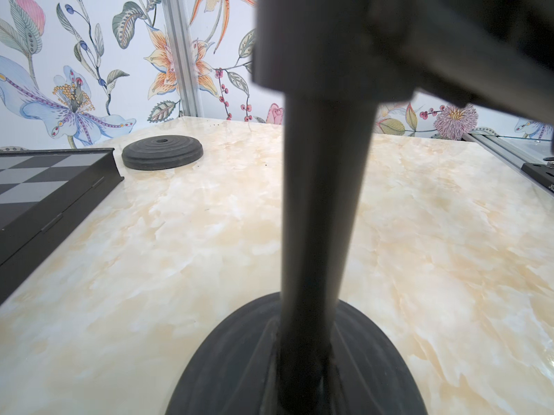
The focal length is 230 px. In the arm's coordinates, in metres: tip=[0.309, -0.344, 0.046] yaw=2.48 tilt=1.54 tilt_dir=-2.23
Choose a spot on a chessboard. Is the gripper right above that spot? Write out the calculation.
Chessboard: at (36, 191)
Going straight down, the gripper lands at: (300, 391)
Offset right in the image: about -0.222 m
Offset up in the image: about 0.115 m
Image right, in the arm's axes = (cos(yaw), sin(yaw)) = (cos(2.48), sin(2.48)) = (-0.789, 0.614)
Image up, in the arm's axes = (-sin(yaw), cos(yaw)) = (-0.614, -0.789)
Move = offset right * image right + offset up * image up = -0.222 * (-0.789, 0.614) + 0.115 * (-0.614, -0.789) = (0.105, -0.227) m
New position = tip + move = (0.309, -0.344) + (0.105, -0.227) = (0.414, -0.571) m
Length of the move = sqrt(0.105^2 + (-0.227)^2) = 0.250 m
Lined up (within 0.02 m)? 0.250 >= 0.02, so no
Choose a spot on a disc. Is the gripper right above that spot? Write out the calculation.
Disc: at (163, 151)
Going straight down, the gripper lands at: (300, 391)
Offset right in the image: about -0.202 m
Offset up in the image: about 0.270 m
Image right, in the arm's axes = (cos(yaw), sin(yaw)) = (cos(2.48), sin(2.48)) = (-0.789, 0.614)
Image up, in the arm's axes = (-sin(yaw), cos(yaw)) = (-0.614, -0.789)
Move = offset right * image right + offset up * image up = -0.202 * (-0.789, 0.614) + 0.270 * (-0.614, -0.789) = (-0.006, -0.337) m
New position = tip + move = (0.309, -0.344) + (-0.006, -0.337) = (0.303, -0.681) m
Length of the move = sqrt((-0.006)^2 + (-0.337)^2) = 0.337 m
Lined up (within 0.02 m)? 0.337 >= 0.02, so no
